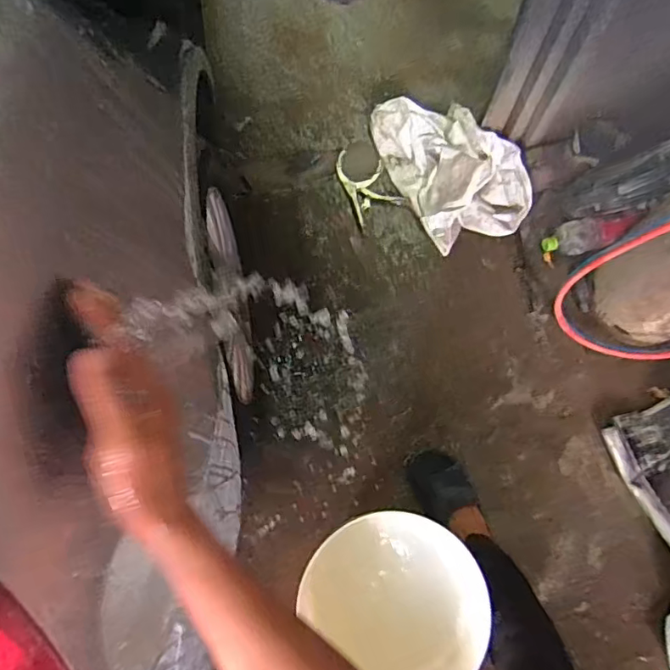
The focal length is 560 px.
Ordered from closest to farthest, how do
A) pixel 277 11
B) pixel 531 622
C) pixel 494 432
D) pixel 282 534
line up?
pixel 531 622, pixel 282 534, pixel 494 432, pixel 277 11

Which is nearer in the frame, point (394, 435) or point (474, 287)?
point (394, 435)

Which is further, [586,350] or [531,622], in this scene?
[586,350]

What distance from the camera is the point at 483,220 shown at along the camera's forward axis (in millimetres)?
1370

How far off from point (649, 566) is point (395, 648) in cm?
55.4

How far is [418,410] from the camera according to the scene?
1322mm

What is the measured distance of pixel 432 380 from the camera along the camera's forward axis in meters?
1.33

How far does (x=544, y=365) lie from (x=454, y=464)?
0.32 m

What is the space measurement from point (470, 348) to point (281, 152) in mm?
696

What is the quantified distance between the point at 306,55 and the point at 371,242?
1.760 ft

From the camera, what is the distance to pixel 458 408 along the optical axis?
1326mm

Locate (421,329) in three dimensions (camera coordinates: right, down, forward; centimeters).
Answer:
(20.7, -1.1, 135.2)

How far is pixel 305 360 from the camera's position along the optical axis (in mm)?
1276

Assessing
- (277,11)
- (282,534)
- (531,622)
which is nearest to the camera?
(531,622)

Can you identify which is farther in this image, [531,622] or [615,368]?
[615,368]

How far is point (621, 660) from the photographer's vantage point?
1136 millimetres

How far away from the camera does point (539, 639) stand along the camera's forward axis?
0.82 m

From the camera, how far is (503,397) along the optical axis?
1.32 meters

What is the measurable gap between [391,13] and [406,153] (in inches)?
19.42

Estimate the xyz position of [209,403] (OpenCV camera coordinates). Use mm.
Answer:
(-139, 76, 605)

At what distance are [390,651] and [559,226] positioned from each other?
3.330 ft

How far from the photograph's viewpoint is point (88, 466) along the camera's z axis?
34.0cm

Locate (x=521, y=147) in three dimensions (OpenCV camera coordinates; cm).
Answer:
(44.1, -44.3, 135.9)
